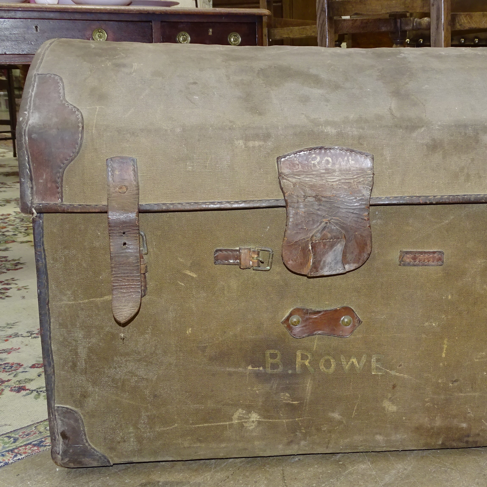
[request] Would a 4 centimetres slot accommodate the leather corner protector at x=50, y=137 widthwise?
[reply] No
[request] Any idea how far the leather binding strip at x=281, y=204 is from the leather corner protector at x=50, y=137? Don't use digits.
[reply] Thirty-two centimetres
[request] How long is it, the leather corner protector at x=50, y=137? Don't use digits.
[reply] Seventeen centimetres
